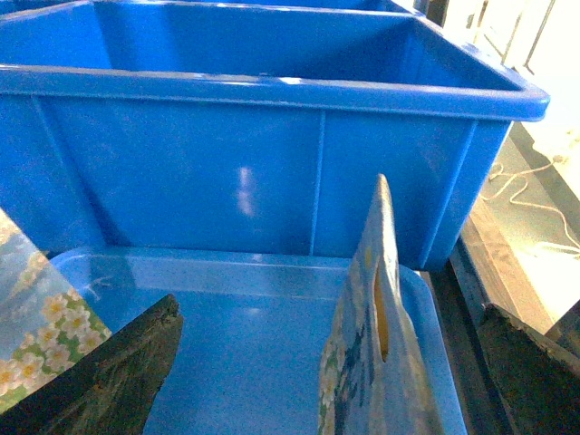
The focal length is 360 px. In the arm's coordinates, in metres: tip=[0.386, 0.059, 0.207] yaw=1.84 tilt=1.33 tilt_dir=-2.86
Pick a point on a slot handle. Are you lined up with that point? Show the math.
Slot handle: at (376, 353)
Going straight down, the gripper lands: below the picture
Gap right in the picture ≈ 0.017 m
Gap up in the picture ≈ 0.005 m
Picture right, in the arm's axes = (cos(yaw), sin(yaw)) = (cos(1.84), sin(1.84)) = (-0.266, 0.964)
Picture up, in the arm's axes = (-sin(yaw), cos(yaw)) = (-0.964, -0.266)
Move = gap right * picture right + gap up * picture up = 0.017 * (-0.266, 0.964) + 0.005 * (-0.964, -0.266) = (-0.009, 0.015) m
Goal = tip + move = (0.386, 0.059) + (-0.009, 0.015) = (0.377, 0.074) m
Distance to move = sqrt((-0.009)^2 + 0.015^2) = 0.017 m
Lined up (within 0.02 m)? 0.017 < 0.02, so yes
